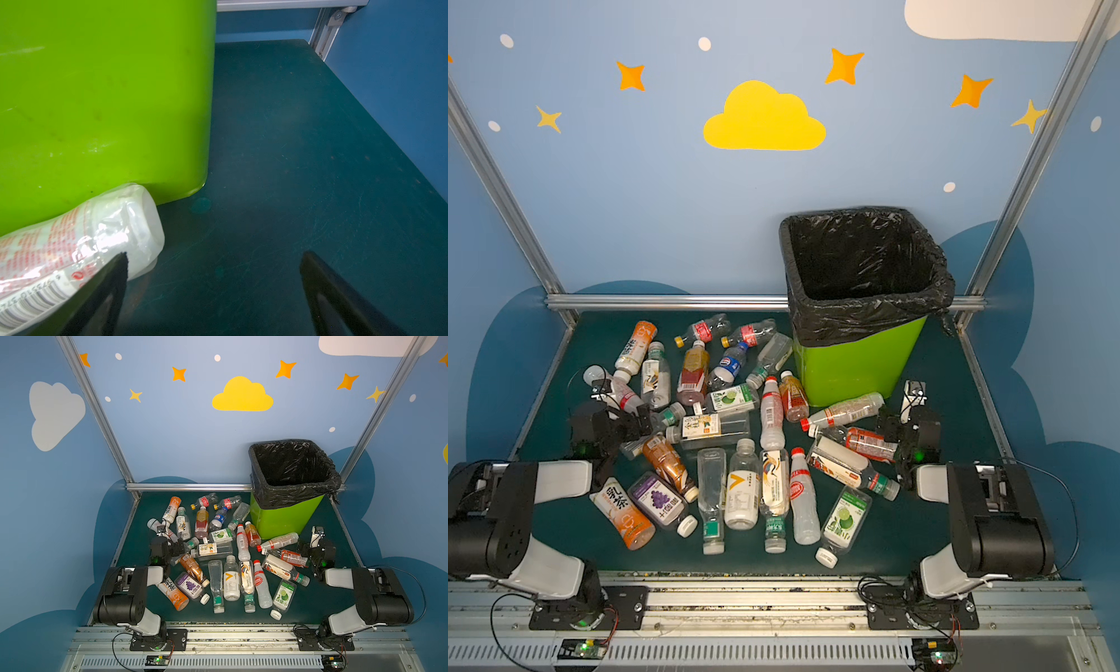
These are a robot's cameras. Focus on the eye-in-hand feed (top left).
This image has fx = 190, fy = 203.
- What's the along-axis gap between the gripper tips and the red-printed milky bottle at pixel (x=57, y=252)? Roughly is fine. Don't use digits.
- Seven millimetres
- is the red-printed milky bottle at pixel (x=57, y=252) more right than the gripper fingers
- No
